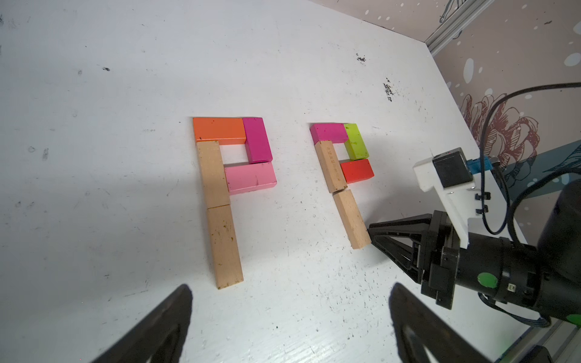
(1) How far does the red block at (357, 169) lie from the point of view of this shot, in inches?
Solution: It's 12.7 inches away.
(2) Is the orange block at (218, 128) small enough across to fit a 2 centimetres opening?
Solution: no
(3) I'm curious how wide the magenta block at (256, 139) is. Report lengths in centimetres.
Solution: I'd say 3.1 centimetres.
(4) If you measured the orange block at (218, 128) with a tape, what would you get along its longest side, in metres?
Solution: My estimate is 0.060 metres.
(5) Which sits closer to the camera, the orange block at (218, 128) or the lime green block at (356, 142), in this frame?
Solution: That would be the orange block.
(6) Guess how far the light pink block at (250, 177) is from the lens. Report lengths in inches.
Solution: Roughly 9.7 inches.
